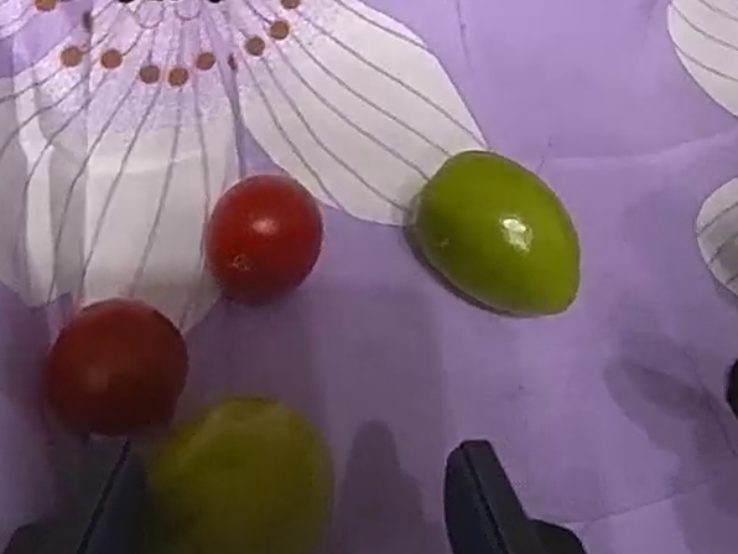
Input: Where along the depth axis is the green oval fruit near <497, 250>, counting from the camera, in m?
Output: 0.172 m or so.
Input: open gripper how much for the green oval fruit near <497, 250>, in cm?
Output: It's about 4.6 cm across.
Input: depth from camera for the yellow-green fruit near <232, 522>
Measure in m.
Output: 0.120 m, roughly.
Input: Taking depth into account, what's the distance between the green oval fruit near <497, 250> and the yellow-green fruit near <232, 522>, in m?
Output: Close to 0.089 m.
